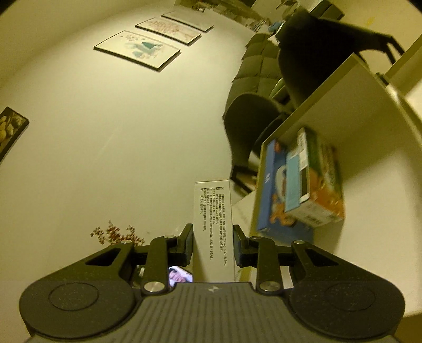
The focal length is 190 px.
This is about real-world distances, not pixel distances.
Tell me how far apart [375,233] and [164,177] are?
961mm

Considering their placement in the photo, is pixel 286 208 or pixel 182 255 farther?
pixel 286 208

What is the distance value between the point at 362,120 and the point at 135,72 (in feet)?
4.982

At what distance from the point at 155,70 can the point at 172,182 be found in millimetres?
994

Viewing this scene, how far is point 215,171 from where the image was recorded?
1161 millimetres

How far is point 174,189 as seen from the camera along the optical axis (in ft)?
3.336

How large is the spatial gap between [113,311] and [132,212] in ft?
2.987

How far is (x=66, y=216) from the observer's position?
2.374 feet

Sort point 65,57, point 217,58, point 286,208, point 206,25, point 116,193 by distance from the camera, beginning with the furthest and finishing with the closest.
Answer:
point 206,25, point 217,58, point 65,57, point 116,193, point 286,208

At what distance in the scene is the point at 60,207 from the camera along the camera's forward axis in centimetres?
72.1

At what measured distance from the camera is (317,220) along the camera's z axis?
268mm

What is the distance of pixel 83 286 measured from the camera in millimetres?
50

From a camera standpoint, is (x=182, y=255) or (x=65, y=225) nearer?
(x=182, y=255)

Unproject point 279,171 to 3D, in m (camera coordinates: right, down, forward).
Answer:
(0.110, -0.019, 0.313)

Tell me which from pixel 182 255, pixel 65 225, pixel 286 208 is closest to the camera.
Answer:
pixel 182 255

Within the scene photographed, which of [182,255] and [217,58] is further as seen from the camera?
[217,58]

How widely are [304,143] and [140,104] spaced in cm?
115.9

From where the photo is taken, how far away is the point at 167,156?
1079 millimetres

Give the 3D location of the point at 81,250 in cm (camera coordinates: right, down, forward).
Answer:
(-58.3, 29.9, 69.8)

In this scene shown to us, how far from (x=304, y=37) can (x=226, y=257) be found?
782 mm

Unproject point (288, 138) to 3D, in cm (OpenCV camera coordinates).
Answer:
(13.6, -8.1, 33.1)

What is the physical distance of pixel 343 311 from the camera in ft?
0.133

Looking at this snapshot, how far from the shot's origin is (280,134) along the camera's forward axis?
33.2 centimetres
